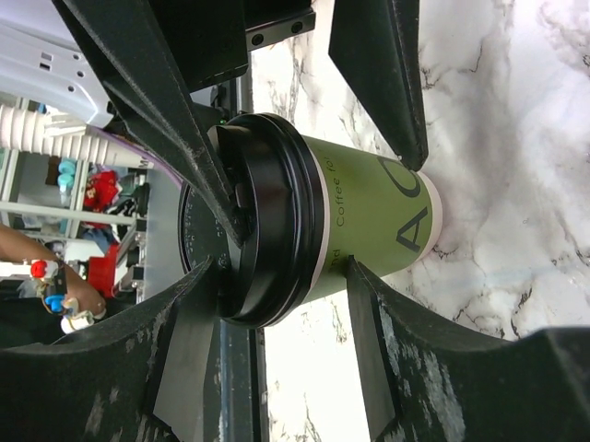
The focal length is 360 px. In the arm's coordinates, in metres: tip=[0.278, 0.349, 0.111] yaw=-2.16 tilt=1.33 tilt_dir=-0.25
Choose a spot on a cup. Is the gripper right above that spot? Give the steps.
Cup: pixel (320, 203)
Spot straight below the gripper: (282, 270)
Offset right in the picture ≈ 0.029 m
Offset up in the picture ≈ 0.019 m
Picture right, in the arm's axes = (cos(yaw), sin(yaw)) = (cos(-2.16), sin(-2.16)) = (-0.556, -0.831)
Picture up, in the arm's axes = (-sin(yaw), cos(yaw)) = (0.831, -0.556)
Move = offset right × picture right + offset up × picture up = 0.029 × (-0.556, -0.831) + 0.019 × (0.831, -0.556) = (0.000, -0.035) m
Target = tip + move = (0.278, 0.349) + (0.000, -0.035) = (0.278, 0.314) m
Distance to move = √(0.000² + (-0.035)²) = 0.035 m
Lined up (within 0.02 m)? 0.035 ≥ 0.02, so no
